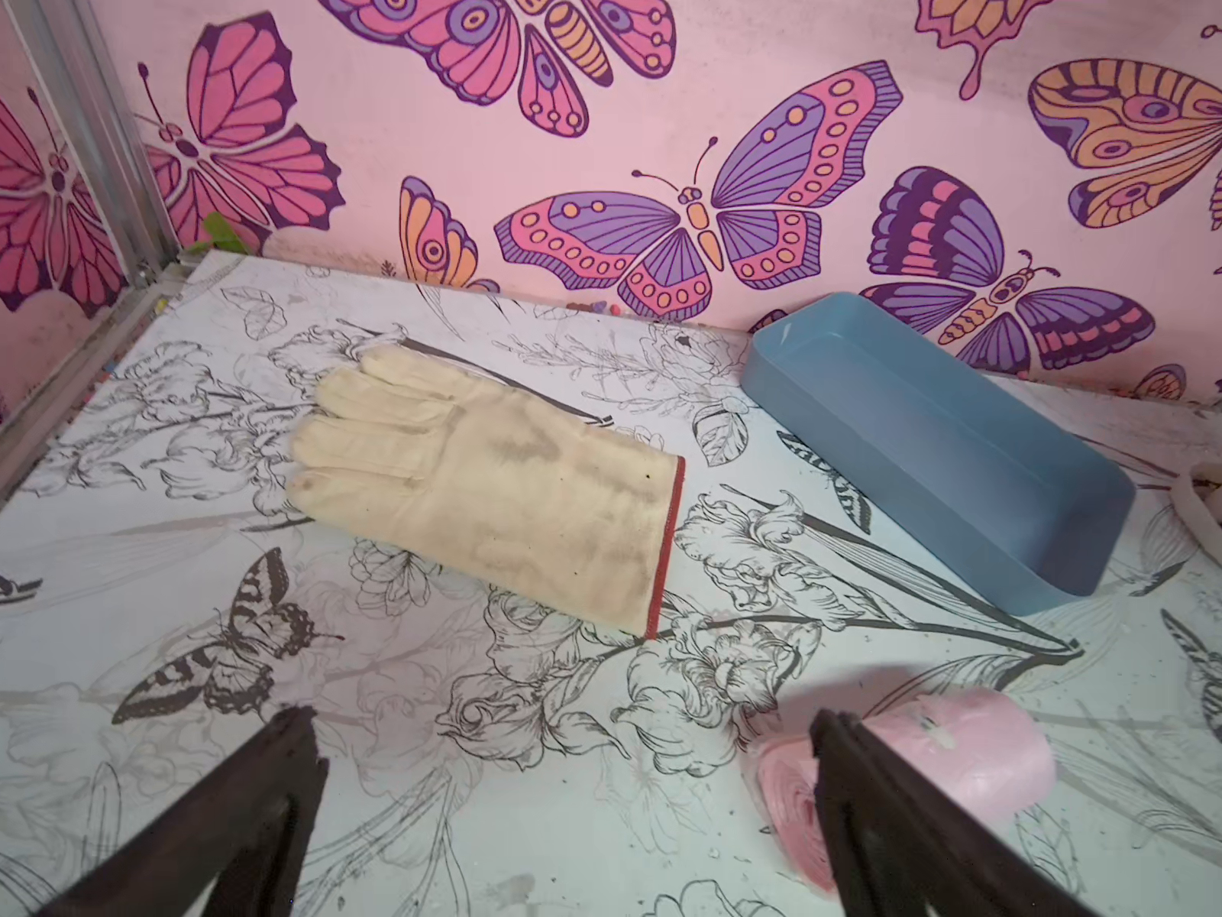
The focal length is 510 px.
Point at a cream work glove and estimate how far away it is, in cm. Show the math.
Position in the image: (448, 466)
Edge pixels: (314, 416), (668, 548)
Apparent span = √((668 − 314)² + (548 − 416)²) = 378 px
Physical span ≈ 23.1 cm
Depth = focal length × physical span ÷ apparent span = 510 × 23.1 ÷ 378 = 31.2 cm
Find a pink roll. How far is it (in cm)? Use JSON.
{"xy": [962, 737], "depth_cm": 23.2}
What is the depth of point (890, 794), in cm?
7.4
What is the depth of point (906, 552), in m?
0.361
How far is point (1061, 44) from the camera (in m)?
0.372
